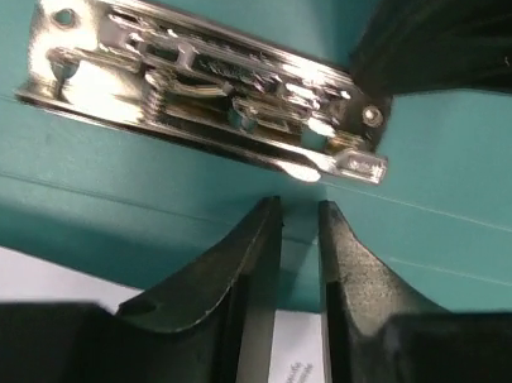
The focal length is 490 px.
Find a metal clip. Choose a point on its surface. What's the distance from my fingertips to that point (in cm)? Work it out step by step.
Where the fingertips would meet: pixel (298, 210), depth ≈ 14.8 cm
Metal clip: pixel (124, 61), depth ≈ 12.7 cm
Forward = object depth - fingertip depth = 12.7 - 14.8 = -2.1 cm
Right of the fingertips ≈ -4.4 cm
Down from the fingertips ≈ -4.2 cm
Total distance = √(forward² + right² + down²) = √((-2.1)² + (-4.4)² + (-4.2)²) = 6.4 cm
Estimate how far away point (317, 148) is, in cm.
14.6
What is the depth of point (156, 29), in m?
0.13
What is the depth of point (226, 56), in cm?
13.2
